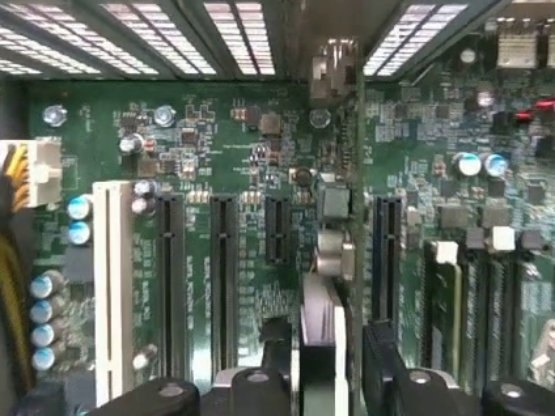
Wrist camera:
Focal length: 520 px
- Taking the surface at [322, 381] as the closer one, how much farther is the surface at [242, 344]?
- 7.9 cm
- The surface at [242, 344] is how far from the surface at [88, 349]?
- 6.0 cm
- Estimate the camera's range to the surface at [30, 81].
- 19.5 cm
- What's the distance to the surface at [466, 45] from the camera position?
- 17.9 cm
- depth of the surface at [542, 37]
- 17.4 cm
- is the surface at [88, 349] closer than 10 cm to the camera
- Nope
